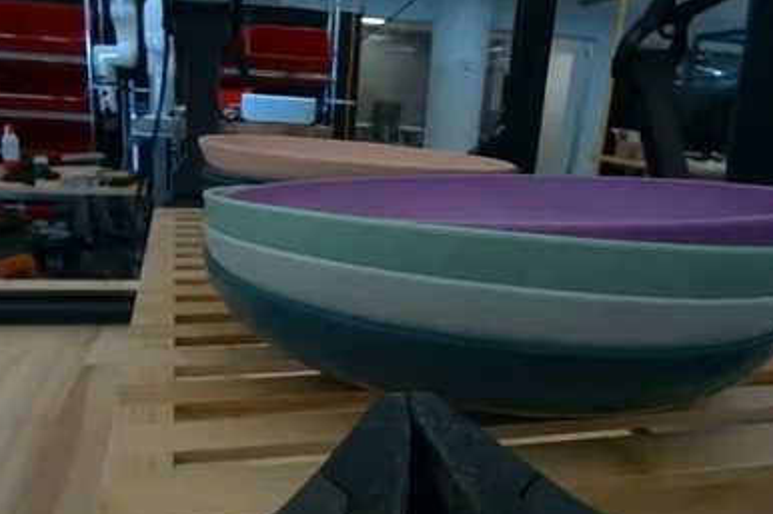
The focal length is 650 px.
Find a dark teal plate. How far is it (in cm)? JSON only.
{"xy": [515, 379], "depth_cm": 14.7}
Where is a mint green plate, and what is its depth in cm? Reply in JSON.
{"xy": [461, 253], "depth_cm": 13.9}
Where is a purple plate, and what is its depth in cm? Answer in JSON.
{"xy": [653, 203], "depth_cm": 27.6}
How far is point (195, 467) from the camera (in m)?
0.15
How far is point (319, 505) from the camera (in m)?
0.07
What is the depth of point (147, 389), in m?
0.19
